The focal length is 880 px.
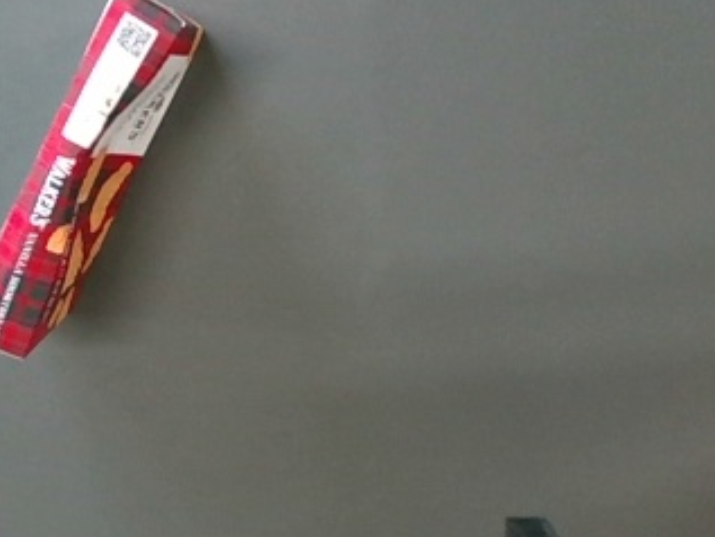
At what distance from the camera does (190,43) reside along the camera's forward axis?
497 millimetres

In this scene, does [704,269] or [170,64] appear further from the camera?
[704,269]

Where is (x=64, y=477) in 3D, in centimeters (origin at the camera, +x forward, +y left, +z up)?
(59.9, 20.4, -14.5)

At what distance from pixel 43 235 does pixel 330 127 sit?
0.196 m

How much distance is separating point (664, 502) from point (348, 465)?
8.81 inches

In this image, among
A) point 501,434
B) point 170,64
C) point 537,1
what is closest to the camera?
point 170,64

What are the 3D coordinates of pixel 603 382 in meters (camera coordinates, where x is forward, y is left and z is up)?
(0.608, -0.167, -0.077)

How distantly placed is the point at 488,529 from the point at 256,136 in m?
0.319

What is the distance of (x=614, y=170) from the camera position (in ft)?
1.900

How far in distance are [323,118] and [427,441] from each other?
23.1 centimetres

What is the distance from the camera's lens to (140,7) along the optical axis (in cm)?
43.6

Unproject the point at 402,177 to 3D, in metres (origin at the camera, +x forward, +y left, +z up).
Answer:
(0.572, -0.029, 0.060)

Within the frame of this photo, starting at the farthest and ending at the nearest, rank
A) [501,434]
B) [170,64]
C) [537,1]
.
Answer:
[501,434] → [537,1] → [170,64]

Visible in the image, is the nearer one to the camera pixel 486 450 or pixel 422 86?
pixel 422 86

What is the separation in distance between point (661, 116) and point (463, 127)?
5.06 inches

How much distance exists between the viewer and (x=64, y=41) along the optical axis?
538 mm

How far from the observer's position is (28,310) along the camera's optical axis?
1.571 feet

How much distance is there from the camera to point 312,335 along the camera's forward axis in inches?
23.27

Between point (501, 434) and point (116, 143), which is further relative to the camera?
point (501, 434)

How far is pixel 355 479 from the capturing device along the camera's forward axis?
2.011 feet

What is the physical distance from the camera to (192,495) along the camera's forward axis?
23.95 inches

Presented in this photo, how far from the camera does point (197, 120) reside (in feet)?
1.830

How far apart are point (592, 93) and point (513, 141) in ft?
0.191
